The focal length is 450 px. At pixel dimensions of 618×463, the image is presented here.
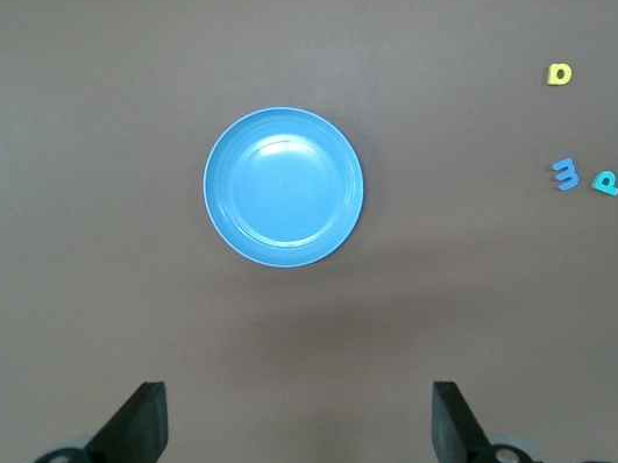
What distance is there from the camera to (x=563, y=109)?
53.2cm

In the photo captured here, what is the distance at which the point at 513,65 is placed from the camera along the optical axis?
1.736 ft

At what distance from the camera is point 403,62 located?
0.540 metres

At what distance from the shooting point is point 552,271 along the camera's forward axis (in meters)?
0.567

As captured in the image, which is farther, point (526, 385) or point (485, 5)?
point (526, 385)

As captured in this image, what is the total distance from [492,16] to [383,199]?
0.255 m

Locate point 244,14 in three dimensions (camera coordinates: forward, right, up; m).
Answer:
(0.546, -0.078, 0.265)

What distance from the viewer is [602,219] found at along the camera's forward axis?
1.805 feet

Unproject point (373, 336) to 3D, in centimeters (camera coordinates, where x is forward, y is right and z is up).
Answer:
(60.2, 8.6, -14.0)

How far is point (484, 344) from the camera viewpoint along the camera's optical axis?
59.1 cm

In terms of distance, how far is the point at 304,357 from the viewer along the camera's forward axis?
615 mm

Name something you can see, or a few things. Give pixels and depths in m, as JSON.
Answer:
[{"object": "blue plate", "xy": [282, 187], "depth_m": 0.573}]

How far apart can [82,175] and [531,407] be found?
0.675 meters

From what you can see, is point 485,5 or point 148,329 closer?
point 485,5

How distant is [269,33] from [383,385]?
481 millimetres

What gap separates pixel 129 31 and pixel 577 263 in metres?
0.637

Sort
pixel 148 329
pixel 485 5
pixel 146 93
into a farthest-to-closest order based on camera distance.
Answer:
pixel 148 329
pixel 146 93
pixel 485 5

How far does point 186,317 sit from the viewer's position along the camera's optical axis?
2.034 feet
